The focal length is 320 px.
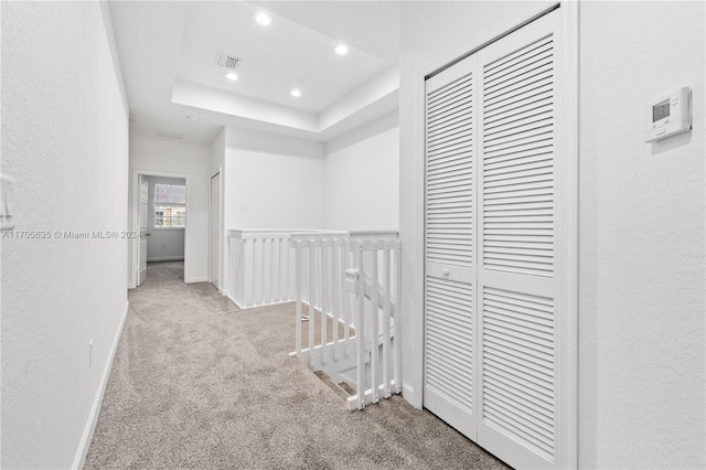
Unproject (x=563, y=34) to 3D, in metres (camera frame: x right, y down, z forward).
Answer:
(0.78, -0.74, 1.18)

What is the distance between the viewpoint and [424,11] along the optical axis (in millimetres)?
1775

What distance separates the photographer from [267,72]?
360 cm

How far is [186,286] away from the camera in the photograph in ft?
17.1

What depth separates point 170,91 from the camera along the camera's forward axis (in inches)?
137

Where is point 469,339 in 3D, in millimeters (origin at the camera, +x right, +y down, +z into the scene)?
(577, 517, 1576)

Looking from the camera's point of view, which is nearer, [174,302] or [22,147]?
[22,147]

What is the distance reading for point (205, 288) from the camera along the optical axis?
5.09 m

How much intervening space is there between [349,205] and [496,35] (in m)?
3.56

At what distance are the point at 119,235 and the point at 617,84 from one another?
3.59 metres

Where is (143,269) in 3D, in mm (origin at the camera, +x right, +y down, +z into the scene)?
(-3702, 615, 5633)

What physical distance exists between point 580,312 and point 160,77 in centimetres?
388

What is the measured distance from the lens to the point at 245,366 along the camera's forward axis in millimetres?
2301

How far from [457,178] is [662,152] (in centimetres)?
78

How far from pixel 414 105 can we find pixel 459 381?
1.52 metres

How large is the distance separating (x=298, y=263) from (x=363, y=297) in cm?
73

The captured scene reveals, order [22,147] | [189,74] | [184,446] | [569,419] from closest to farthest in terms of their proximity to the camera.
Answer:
1. [22,147]
2. [569,419]
3. [184,446]
4. [189,74]

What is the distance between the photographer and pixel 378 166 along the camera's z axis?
4.27m

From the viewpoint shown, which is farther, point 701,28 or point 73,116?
point 73,116

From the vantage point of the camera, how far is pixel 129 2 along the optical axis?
6.95ft

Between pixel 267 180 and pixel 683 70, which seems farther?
pixel 267 180

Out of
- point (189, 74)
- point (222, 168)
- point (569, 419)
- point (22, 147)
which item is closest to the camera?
point (22, 147)

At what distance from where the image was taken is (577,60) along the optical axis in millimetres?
1151
